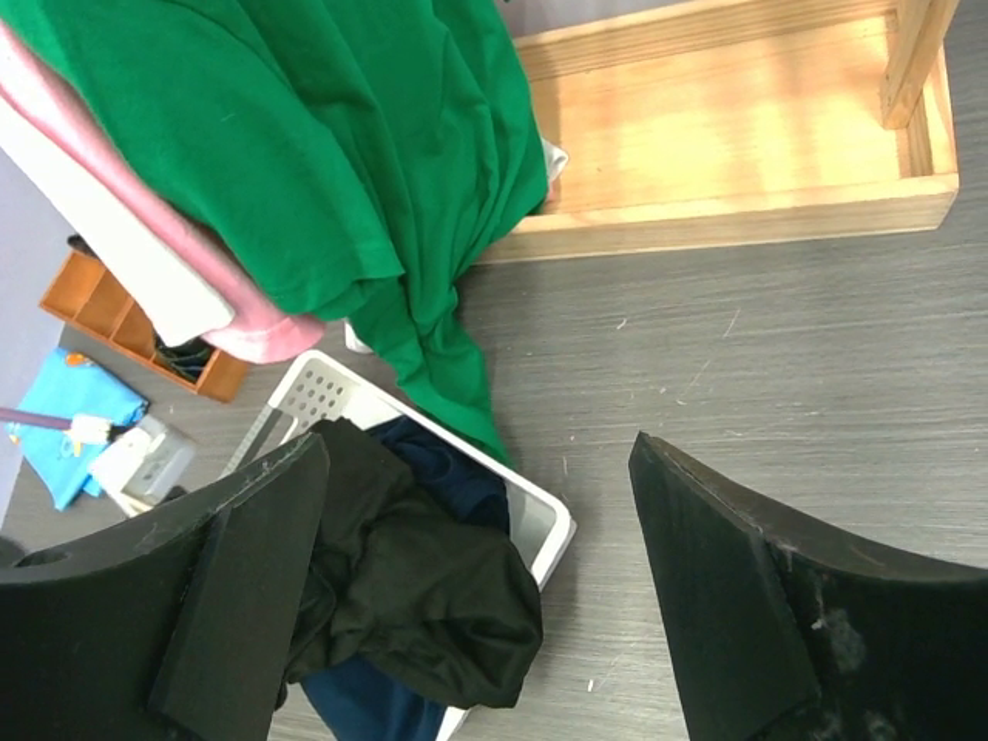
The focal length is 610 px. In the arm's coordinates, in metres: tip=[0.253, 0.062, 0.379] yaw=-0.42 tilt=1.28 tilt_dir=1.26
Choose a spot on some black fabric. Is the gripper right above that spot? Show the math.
Black fabric: at (426, 595)
Going straight down, the gripper lands at: (650, 569)
Offset right in the picture ~ -0.136 m
Offset up in the picture ~ -0.021 m
Picture right, in the arm's axes = (cos(yaw), sin(yaw)) = (cos(-0.42), sin(-0.42)) = (0.913, -0.408)
Picture up, in the arm's axes = (-sin(yaw), cos(yaw)) = (0.408, 0.913)
Move = offset right * picture right + offset up * picture up = -0.136 * (0.913, -0.408) + (-0.021) * (0.408, 0.913) = (-0.133, 0.036) m
Target = tip + move = (0.253, 0.062) + (-0.133, 0.036) = (0.120, 0.098) m
Length of the move = sqrt((-0.133)**2 + 0.036**2) = 0.138 m
Lined up (within 0.02 m)? 0.138 >= 0.02, so no
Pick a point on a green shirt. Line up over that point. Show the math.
Green shirt: at (362, 150)
Going straight down, the gripper lands at: (650, 569)
Offset right in the picture ~ -0.125 m
Offset up in the picture ~ 0.239 m
Picture right, in the arm's axes = (cos(yaw), sin(yaw)) = (cos(-0.42), sin(-0.42)) = (0.913, -0.408)
Picture up, in the arm's axes = (-sin(yaw), cos(yaw)) = (0.408, 0.913)
Move = offset right * picture right + offset up * picture up = -0.125 * (0.913, -0.408) + 0.239 * (0.408, 0.913) = (-0.017, 0.269) m
Target = tip + move = (0.253, 0.062) + (-0.017, 0.269) = (0.236, 0.331) m
Length of the move = sqrt((-0.017)**2 + 0.269**2) = 0.270 m
Lined up before the move (within 0.02 m)? 0.270 >= 0.02, so no
